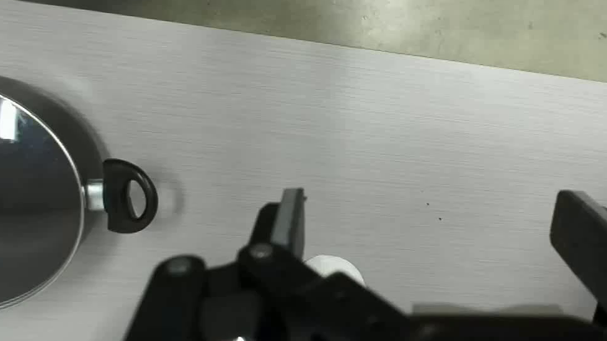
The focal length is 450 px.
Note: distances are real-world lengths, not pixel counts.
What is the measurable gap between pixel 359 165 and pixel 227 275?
0.51 meters

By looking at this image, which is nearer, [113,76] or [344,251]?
[113,76]

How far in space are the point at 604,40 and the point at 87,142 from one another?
68.31 inches

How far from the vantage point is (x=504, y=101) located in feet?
2.00

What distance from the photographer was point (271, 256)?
0.12 m

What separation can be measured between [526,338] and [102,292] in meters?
0.64

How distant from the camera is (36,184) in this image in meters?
0.47

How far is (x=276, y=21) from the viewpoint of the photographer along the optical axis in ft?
4.76

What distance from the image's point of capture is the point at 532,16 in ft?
4.96

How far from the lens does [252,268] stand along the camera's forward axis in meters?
0.11

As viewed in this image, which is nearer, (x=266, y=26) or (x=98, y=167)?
(x=98, y=167)

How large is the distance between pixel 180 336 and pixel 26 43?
0.57 metres

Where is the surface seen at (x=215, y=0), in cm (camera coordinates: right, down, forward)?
(-27.1, -53.0, 142.2)

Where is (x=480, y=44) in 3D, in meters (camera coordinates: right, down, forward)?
(0.615, -0.438, 1.525)

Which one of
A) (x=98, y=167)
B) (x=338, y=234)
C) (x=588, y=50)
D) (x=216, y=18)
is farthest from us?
(x=588, y=50)

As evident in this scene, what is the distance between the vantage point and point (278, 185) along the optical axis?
61.4cm

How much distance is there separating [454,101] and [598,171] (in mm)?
262

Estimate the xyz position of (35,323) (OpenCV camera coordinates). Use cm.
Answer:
(-34.9, 20.1, 63.8)

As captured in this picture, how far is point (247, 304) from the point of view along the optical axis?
0.12m

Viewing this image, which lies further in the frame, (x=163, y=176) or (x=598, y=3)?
(x=598, y=3)

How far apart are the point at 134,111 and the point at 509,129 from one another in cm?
49.9

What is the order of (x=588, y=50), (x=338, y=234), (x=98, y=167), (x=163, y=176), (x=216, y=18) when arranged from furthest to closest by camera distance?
(x=588, y=50), (x=216, y=18), (x=338, y=234), (x=163, y=176), (x=98, y=167)

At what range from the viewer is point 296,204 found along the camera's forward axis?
0.483 feet
